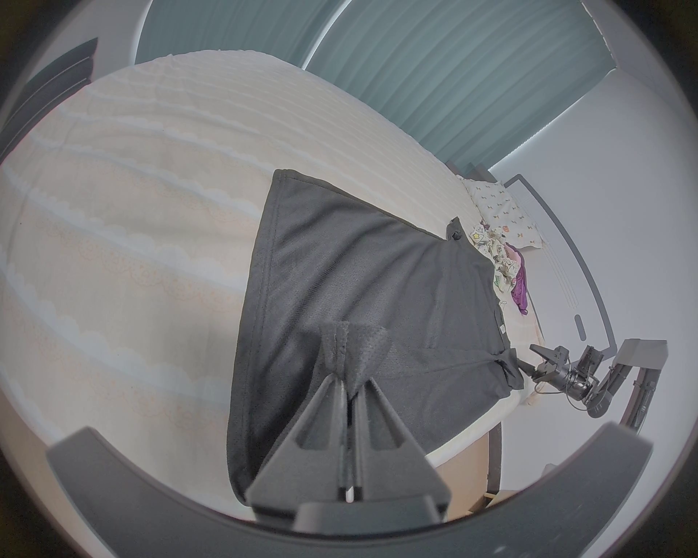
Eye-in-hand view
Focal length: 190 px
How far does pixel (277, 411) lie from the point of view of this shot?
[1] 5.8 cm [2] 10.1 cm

2

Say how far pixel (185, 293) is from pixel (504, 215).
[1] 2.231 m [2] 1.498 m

2

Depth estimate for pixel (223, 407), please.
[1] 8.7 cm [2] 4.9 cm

1

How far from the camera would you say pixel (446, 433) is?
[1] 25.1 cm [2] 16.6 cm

2

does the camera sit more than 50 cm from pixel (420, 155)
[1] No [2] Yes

2

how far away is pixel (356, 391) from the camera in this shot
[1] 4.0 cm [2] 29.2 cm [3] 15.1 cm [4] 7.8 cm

4

